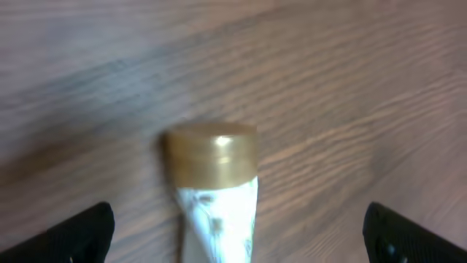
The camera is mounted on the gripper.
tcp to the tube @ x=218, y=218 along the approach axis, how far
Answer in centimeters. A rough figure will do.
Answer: 2 centimeters
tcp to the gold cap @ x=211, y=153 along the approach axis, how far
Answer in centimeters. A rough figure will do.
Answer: 3 centimeters
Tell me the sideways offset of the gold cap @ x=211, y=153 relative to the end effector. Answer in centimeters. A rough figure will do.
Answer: Left: 1 centimeter
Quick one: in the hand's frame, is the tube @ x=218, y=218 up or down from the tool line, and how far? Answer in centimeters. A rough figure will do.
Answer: Down: 2 centimeters
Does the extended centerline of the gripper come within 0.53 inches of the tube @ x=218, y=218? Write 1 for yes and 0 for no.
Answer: 0
